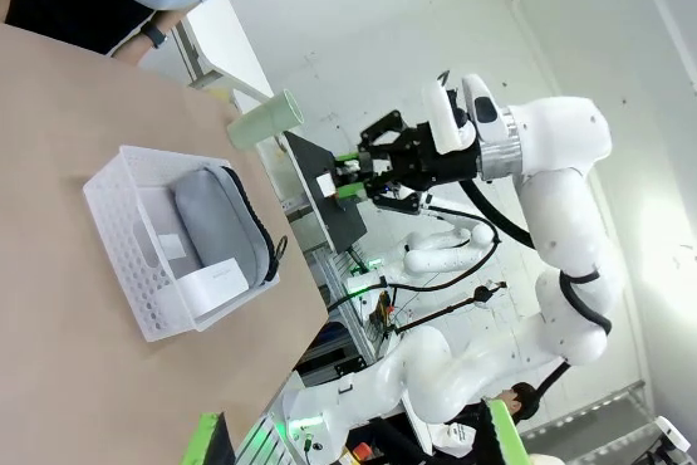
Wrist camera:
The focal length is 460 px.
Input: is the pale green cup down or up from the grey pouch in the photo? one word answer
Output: up
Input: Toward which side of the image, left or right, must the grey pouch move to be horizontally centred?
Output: right
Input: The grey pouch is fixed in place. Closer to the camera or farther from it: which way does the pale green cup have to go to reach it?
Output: closer
